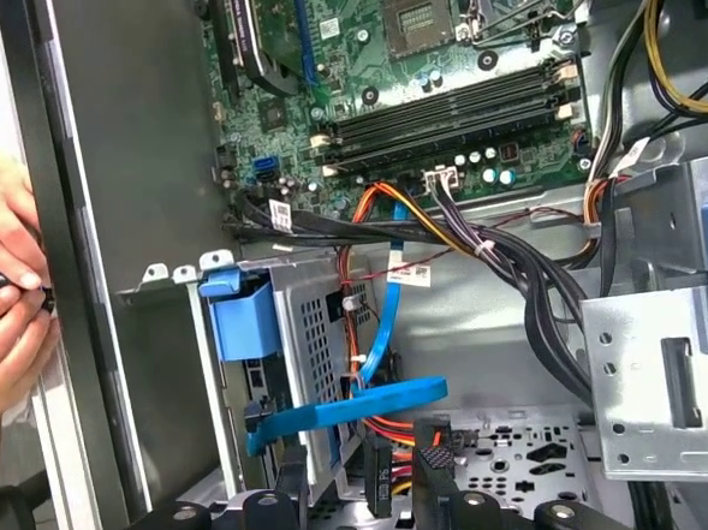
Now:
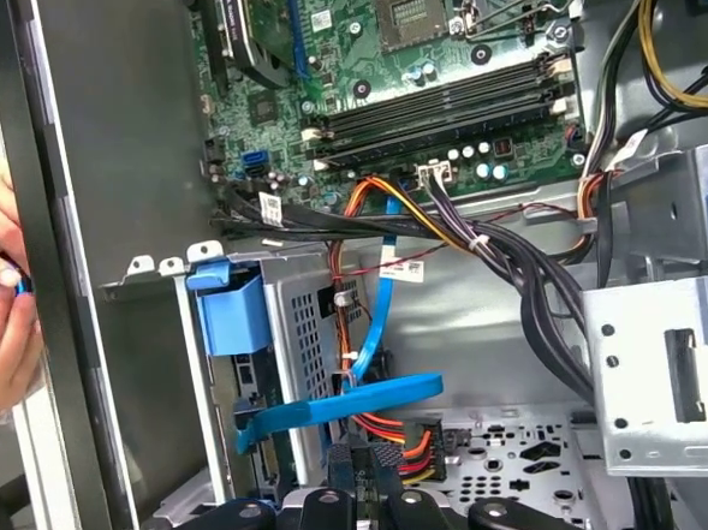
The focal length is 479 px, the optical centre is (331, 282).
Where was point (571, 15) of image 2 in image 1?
[577, 20]
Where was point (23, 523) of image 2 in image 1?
[44, 517]
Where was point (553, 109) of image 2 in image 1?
[558, 115]
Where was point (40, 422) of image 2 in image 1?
[60, 422]
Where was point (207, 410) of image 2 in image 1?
[219, 413]
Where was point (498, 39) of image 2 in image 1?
[504, 44]
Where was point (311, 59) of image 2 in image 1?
[320, 66]
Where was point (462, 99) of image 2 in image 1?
[468, 105]
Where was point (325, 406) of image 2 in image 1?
[333, 410]
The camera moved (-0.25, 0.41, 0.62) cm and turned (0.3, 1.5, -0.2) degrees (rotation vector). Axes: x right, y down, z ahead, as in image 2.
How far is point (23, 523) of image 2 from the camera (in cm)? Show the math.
In image 1: (44, 517)
Lens distortion: small
With the camera's turn undone = (44, 517) rotated by (-0.3, -1.5, 0.2) degrees = (25, 523)
Disparity in x = 25 - 23 = 2 px, too small to triangulate
Depth by eye ~ 63.4 cm
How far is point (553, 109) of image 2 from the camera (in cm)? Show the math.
In image 1: (558, 115)
Lens distortion: small
With the camera's turn undone = (558, 115) rotated by (-0.3, -1.5, 0.2) degrees = (543, 121)
Disparity in y = 121 - 109 = 12 px
Pixels from centre = 121 - 282 = -161 px
Depth = (focal length * move down - pixels from centre * move ahead) / disparity = (479 * 0.41 - (-161) * 0.62) / 12 = (196.39 - (-99.82)) / 12 = 296.21 / 12 = 24.7 cm
